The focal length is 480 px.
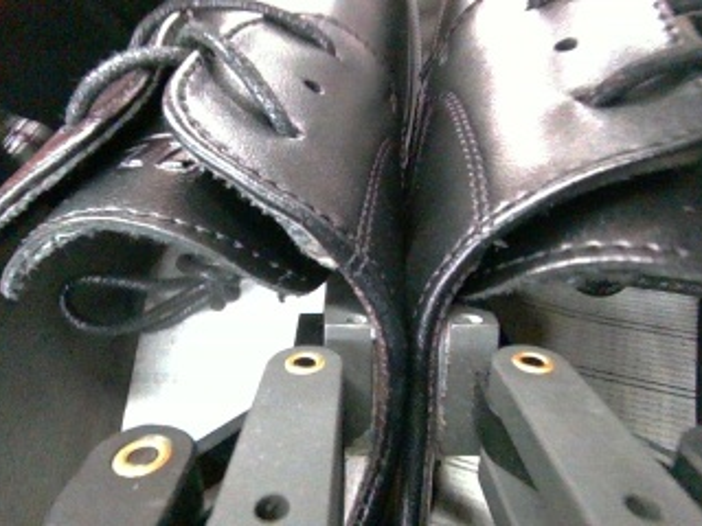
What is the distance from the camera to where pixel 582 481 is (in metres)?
0.053

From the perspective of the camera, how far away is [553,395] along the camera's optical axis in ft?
0.219

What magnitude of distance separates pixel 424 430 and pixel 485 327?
0.024 meters

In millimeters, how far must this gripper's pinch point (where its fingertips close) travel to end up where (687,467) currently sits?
66

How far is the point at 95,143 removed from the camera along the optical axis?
0.302ft

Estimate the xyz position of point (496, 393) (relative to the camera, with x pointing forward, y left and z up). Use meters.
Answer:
(0.072, -0.022, -0.020)

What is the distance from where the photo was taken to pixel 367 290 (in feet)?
0.276

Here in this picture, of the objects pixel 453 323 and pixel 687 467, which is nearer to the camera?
pixel 687 467

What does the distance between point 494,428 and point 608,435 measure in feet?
0.061

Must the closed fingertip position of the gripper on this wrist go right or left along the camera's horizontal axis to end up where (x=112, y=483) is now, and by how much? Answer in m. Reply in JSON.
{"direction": "left", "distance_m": 0.035}

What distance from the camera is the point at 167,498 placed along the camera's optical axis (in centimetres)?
5.0

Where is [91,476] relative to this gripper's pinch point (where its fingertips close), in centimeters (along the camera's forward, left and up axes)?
(-5.9, 3.8, -1.8)

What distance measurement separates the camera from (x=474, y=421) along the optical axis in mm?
82

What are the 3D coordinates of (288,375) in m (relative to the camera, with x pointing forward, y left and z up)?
(0.070, 0.009, -0.017)

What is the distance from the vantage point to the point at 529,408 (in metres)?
0.064

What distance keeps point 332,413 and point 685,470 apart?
1.73 inches

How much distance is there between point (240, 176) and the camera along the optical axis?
0.261 feet

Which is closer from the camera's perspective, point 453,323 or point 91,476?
point 91,476

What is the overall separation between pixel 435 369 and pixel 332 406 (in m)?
0.028

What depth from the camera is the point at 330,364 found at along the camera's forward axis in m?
0.073

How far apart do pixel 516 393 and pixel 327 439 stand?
2.8 cm

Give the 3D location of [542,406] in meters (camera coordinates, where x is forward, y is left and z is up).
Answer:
(0.064, -0.026, -0.020)
